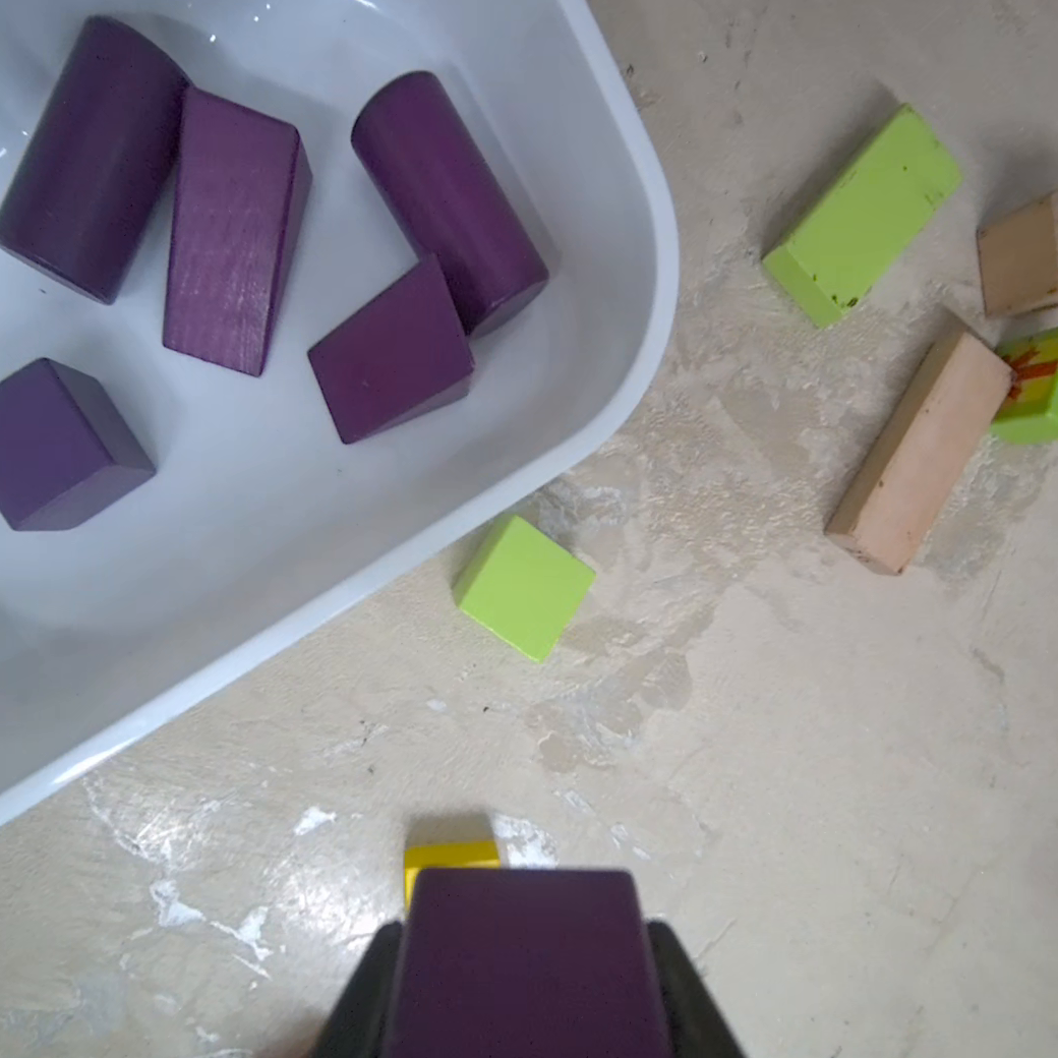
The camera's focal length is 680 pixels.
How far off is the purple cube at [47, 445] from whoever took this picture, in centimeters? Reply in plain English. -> The purple cube at [47, 445] lies at roughly 17.0 cm from the camera.
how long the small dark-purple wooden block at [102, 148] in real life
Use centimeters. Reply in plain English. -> Measured end to end, the small dark-purple wooden block at [102, 148] is approximately 6.0 cm.
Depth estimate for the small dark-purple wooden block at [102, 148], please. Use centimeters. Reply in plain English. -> The small dark-purple wooden block at [102, 148] appears at a camera distance of 16.9 cm.
